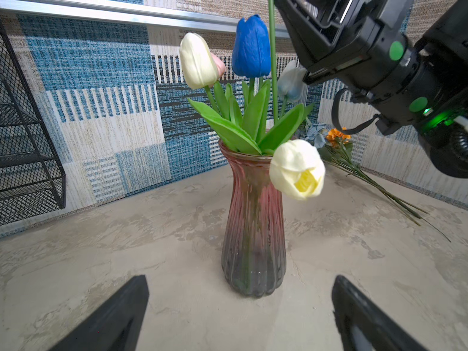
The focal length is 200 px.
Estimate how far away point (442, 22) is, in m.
0.181
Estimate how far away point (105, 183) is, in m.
0.515
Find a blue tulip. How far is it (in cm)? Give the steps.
Location: (251, 50)
Edges: (234, 47), (270, 45)
Apparent size = sqrt((270 - 234)^2 + (47 - 45)^2) = 36 px
Real size ≈ 2.9 cm
Depth = focal length * real size / apparent size = 200 * 2.9 / 36 = 16.1 cm
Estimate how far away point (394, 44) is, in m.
0.174
